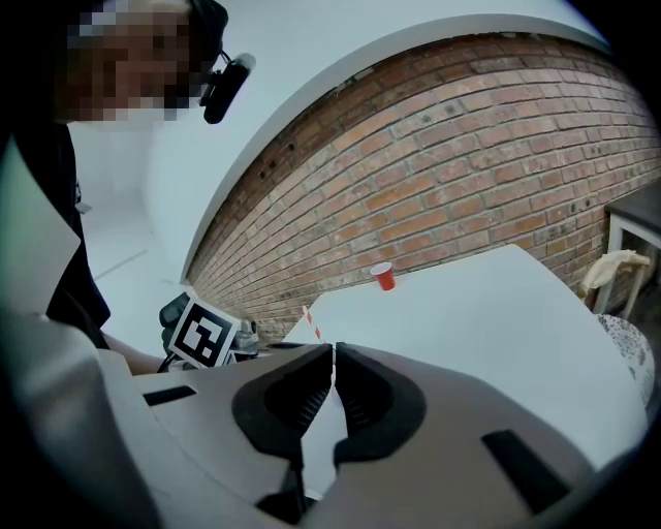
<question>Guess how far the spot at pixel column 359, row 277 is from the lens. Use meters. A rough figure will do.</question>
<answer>It's roughly 0.67 meters from the lens.</answer>
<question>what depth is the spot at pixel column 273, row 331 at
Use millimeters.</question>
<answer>Estimated at 1262 millimeters.</answer>
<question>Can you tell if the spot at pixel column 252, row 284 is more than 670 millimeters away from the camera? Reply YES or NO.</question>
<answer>YES</answer>
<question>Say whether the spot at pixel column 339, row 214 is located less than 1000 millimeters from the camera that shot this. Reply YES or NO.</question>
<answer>YES</answer>
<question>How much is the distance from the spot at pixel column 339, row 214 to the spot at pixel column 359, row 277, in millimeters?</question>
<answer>My estimate is 280 millimeters.</answer>
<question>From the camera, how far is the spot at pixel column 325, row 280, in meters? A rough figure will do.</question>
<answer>Somewhere near 0.76 meters.</answer>
